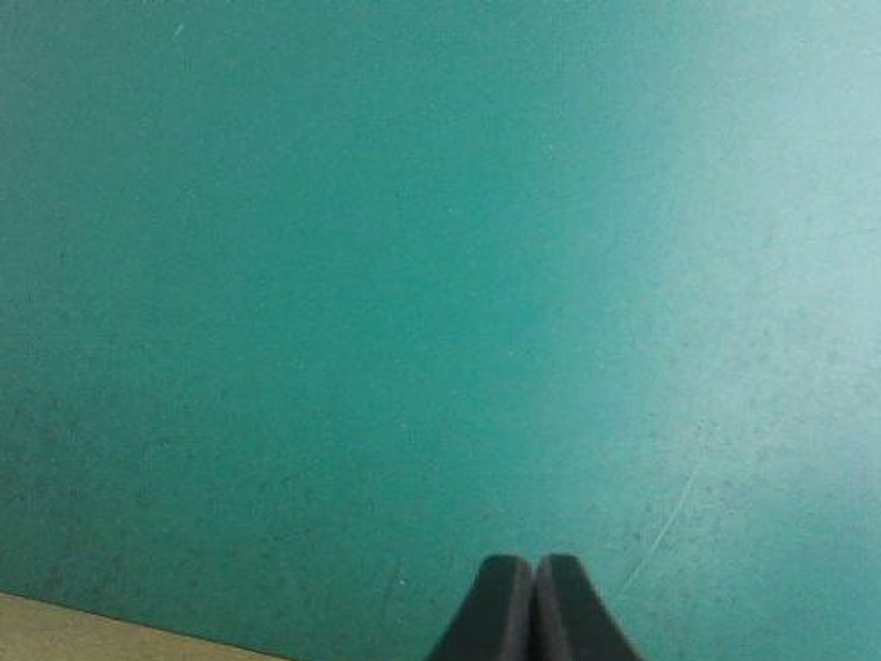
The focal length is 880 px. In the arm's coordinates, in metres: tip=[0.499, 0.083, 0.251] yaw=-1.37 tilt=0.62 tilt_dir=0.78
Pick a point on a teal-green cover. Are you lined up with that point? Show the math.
Teal-green cover: at (351, 299)
Where the gripper would land, going straight down: (714, 564)
Error right in the image ≈ -0.134 m
Error up in the image ≈ 0.094 m
Image right, in the arm's axes = (cos(yaw), sin(yaw)) = (cos(-1.37), sin(-1.37)) = (0.199, -0.980)
Image up, in the arm's axes = (-sin(yaw), cos(yaw)) = (0.980, 0.199)
Move = error right · image right + error up · image up = -0.134 · (0.199, -0.980) + 0.094 · (0.980, 0.199) = (0.065, 0.150) m
Goal = tip + move = (0.499, 0.083) + (0.065, 0.150) = (0.564, 0.233) m
Distance to move = √(0.065² + 0.150²) = 0.163 m
Lined up (within 0.02 m)? 0.163 ≥ 0.02, so no
